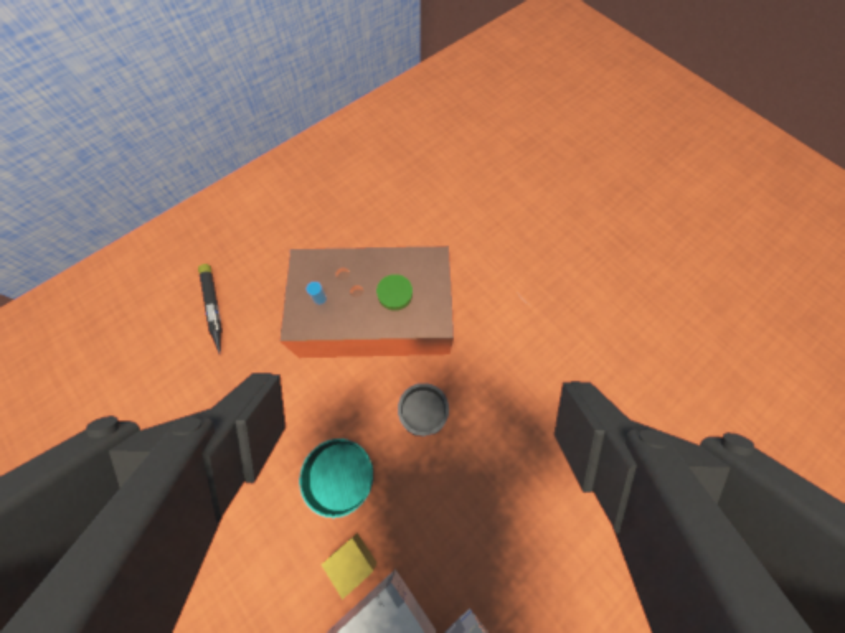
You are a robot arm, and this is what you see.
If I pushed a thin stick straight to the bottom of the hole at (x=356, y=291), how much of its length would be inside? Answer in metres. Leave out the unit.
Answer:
0.007
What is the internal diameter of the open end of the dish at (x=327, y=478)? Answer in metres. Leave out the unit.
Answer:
0.049
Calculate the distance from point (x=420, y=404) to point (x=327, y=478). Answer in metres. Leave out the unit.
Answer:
0.088
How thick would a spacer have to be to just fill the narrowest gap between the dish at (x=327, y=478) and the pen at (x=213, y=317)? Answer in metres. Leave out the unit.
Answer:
0.116
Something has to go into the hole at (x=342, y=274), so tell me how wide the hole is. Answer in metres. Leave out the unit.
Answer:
0.011
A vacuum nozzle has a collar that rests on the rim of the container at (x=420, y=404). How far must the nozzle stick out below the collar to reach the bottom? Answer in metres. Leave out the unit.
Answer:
0.017
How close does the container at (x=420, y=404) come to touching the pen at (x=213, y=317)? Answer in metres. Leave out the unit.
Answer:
0.155
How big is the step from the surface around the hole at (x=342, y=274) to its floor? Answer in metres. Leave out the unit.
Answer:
0.005
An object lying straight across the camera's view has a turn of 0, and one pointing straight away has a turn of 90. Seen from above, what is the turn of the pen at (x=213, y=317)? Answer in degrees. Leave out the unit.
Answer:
70
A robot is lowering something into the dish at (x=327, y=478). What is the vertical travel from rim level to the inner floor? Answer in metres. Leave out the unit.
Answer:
0.017
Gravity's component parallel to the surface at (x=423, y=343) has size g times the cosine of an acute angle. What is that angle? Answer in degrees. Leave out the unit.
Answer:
2
